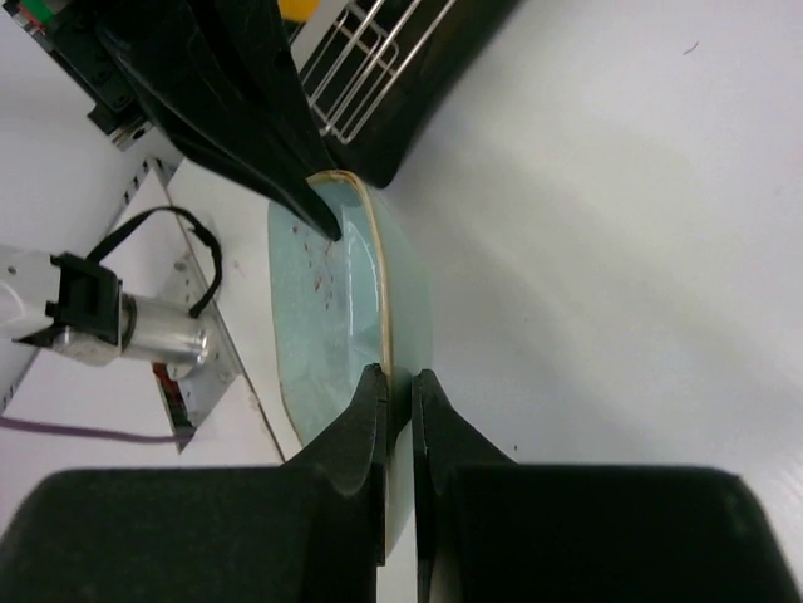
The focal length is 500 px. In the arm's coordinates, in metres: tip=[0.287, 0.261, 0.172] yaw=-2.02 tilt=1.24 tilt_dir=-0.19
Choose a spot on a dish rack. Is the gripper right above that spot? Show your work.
Dish rack: pixel (374, 38)
Where the gripper would land: (590, 414)
Error right in the picture ≈ -0.111 m
Error up in the picture ≈ 0.287 m
Picture right, in the arm's axes = (cos(yaw), sin(yaw)) = (cos(-2.02), sin(-2.02)) = (-0.434, -0.901)
Picture up, in the arm's axes = (-sin(yaw), cos(yaw)) = (0.901, -0.434)
Move = error right × picture right + error up × picture up = -0.111 × (-0.434, -0.901) + 0.287 × (0.901, -0.434) = (0.307, -0.025) m
Goal = tip + move = (0.287, 0.261) + (0.307, -0.025) = (0.594, 0.236) m
Distance to move = √(0.307² + (-0.025)²) = 0.308 m
Lined up (within 0.02 m)? 0.308 ≥ 0.02, so no
